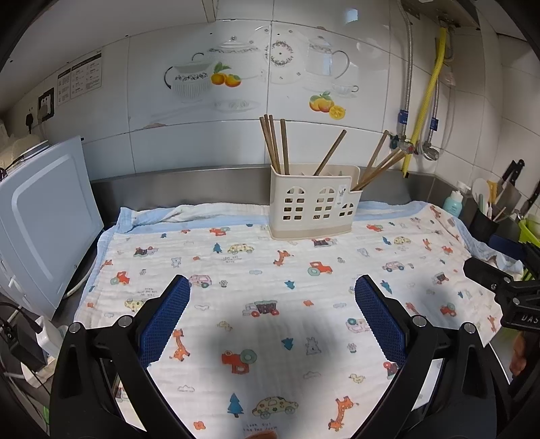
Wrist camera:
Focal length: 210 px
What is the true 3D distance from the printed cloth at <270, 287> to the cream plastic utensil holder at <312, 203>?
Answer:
around 176 millimetres
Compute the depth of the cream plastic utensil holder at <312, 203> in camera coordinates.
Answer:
around 392 millimetres
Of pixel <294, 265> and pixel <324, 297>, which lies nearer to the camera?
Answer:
pixel <324, 297>
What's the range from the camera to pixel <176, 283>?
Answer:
around 94 millimetres
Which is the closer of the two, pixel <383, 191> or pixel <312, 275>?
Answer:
pixel <312, 275>
